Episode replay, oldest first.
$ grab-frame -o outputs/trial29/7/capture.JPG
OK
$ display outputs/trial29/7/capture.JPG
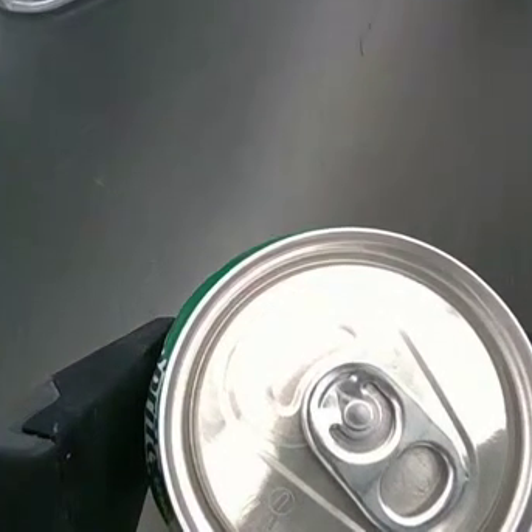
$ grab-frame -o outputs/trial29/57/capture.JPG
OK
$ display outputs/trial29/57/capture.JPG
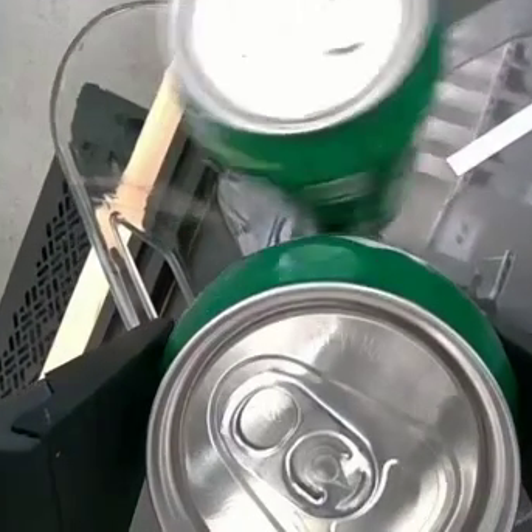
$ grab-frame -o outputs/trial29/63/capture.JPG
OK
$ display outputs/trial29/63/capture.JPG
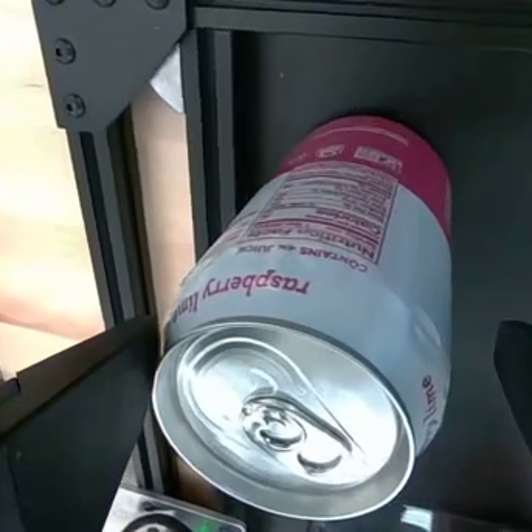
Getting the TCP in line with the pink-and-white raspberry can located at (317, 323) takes 0.004 m to the left and 0.014 m up.
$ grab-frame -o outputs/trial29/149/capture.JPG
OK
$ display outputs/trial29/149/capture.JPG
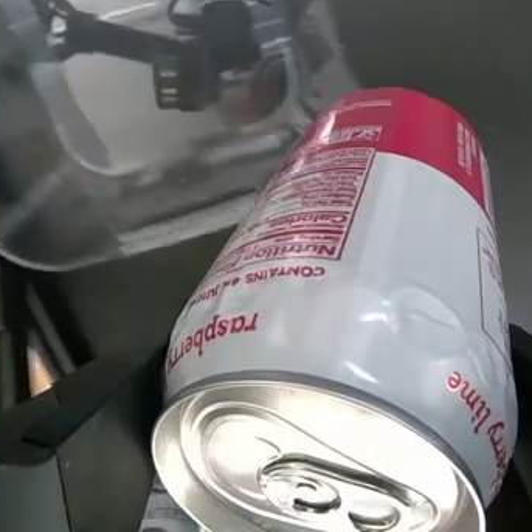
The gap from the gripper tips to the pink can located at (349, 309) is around 0.040 m.
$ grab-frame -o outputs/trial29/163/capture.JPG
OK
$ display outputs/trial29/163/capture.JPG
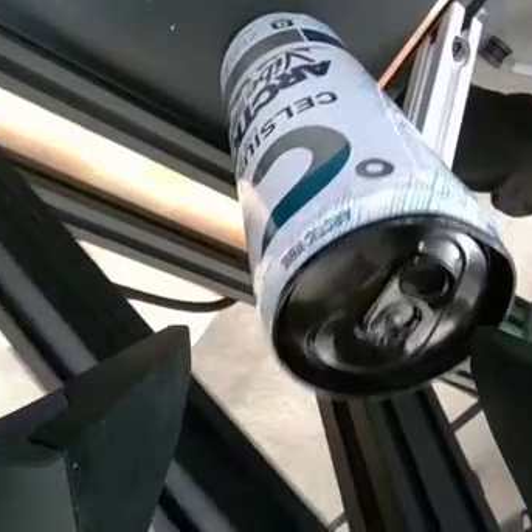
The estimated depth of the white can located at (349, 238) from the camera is 0.096 m.
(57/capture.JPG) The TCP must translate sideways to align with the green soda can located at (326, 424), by 0.004 m to the left.
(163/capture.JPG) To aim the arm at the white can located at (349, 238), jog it 0.002 m to the right and 0.026 m up.
